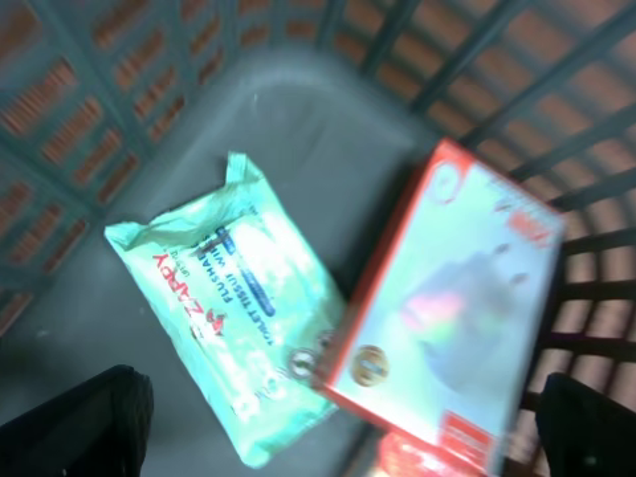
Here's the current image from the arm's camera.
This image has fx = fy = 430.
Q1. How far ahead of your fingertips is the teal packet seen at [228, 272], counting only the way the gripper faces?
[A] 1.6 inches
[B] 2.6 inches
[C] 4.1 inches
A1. [C] 4.1 inches

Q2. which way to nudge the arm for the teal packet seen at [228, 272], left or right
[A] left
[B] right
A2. [A] left

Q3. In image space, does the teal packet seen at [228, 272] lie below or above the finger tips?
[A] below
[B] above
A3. [B] above

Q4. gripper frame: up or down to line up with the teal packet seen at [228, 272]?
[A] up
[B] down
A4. [B] down

